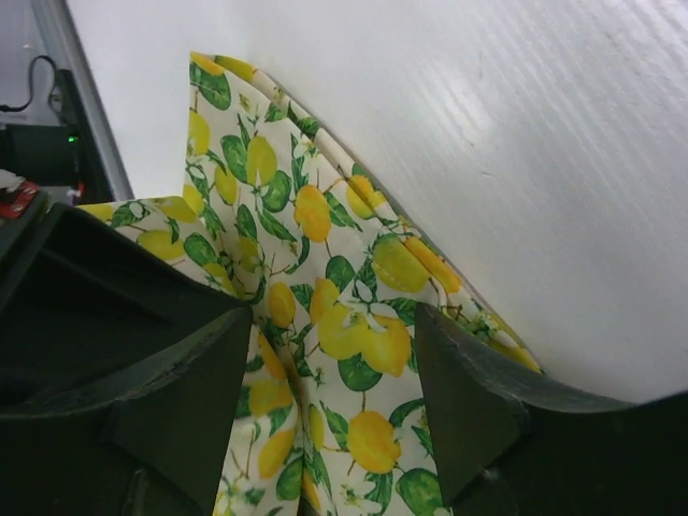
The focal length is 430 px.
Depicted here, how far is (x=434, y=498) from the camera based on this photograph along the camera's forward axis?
0.489ft

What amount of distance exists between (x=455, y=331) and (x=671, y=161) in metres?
0.061

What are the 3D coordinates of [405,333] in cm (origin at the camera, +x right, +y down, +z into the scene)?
(2.1, 2.5, 14.8)

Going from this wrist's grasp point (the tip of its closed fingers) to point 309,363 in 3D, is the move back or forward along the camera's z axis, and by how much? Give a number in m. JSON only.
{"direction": "forward", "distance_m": 0.032}

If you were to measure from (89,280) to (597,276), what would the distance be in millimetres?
150

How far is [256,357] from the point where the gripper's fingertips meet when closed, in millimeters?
51

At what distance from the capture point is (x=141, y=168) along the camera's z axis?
0.299 metres

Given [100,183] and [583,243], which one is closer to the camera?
[583,243]

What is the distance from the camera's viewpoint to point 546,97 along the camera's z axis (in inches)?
4.03

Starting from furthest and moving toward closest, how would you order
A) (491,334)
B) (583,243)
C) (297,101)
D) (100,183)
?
(100,183)
(297,101)
(491,334)
(583,243)

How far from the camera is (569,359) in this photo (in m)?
0.110

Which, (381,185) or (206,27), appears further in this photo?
(206,27)

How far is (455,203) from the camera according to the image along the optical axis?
0.410ft

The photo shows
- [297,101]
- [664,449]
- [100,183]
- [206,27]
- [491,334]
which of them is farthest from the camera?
[100,183]

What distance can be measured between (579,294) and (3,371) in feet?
0.475

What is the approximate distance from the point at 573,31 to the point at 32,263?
0.162 metres

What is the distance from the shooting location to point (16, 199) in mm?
134

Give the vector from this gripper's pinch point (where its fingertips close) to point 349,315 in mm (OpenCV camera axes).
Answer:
(7, 1, 13)

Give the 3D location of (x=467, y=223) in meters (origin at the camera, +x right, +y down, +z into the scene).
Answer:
(0.035, -0.011, 0.124)

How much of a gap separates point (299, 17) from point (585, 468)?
0.165 m

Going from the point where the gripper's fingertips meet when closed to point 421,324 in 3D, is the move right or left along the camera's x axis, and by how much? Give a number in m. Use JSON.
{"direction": "right", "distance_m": 0.029}

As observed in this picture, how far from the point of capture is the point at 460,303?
0.129m

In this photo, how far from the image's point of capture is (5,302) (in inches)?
4.80

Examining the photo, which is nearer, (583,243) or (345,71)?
(583,243)

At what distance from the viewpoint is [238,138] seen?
0.192 m

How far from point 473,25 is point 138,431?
122 mm

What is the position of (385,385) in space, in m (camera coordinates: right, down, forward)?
(0.014, 0.046, 0.157)
